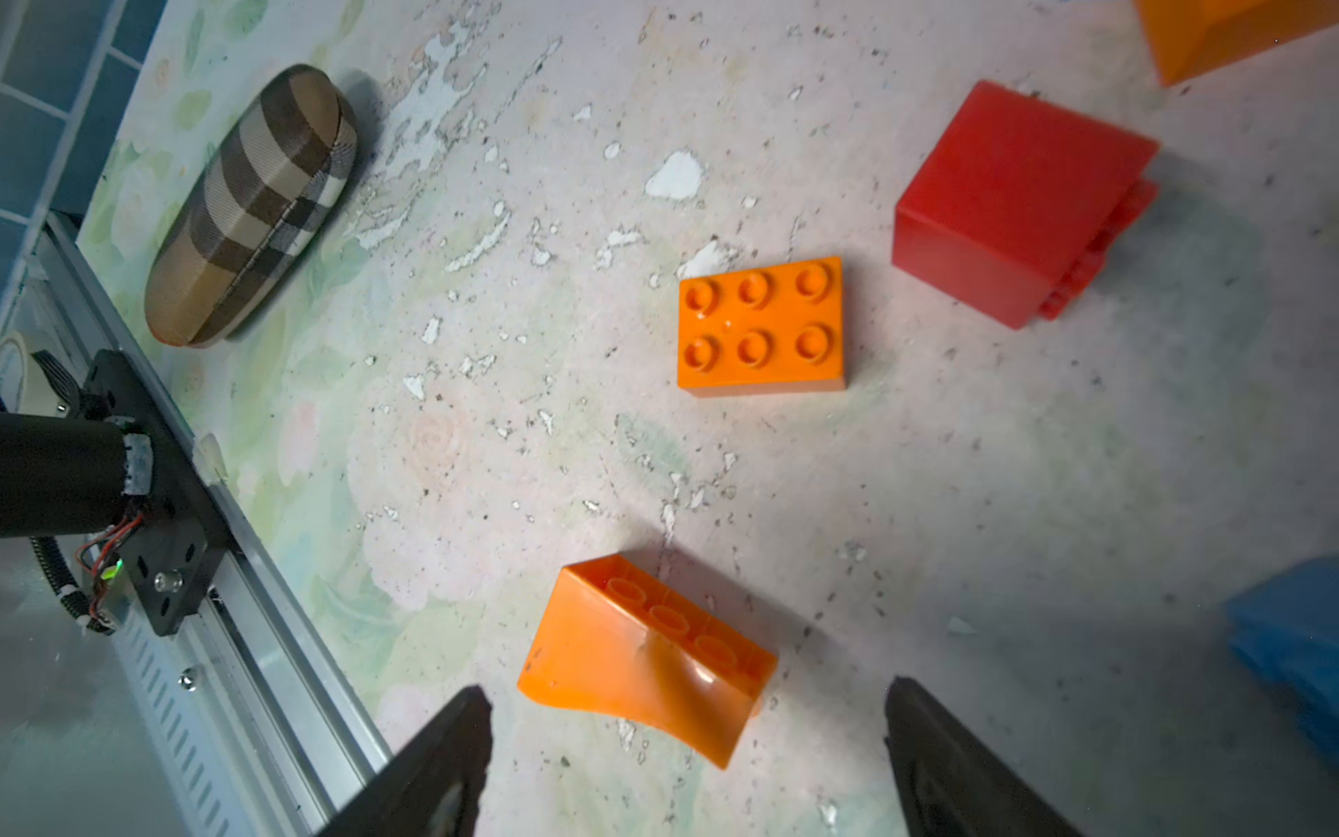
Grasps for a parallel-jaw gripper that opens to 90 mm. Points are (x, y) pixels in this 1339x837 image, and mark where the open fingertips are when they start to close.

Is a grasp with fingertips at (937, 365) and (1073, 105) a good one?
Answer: Yes

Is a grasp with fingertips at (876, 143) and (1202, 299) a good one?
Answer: Yes

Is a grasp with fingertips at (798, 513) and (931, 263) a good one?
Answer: No

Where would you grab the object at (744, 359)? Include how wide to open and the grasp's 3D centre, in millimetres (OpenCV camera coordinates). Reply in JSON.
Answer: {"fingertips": [[765, 251], [766, 433]], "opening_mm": 55, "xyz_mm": [28, -27, 148]}

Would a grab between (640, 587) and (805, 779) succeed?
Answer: No

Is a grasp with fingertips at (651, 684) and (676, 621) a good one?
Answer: No

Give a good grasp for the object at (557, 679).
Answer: [[631, 732], [697, 571]]

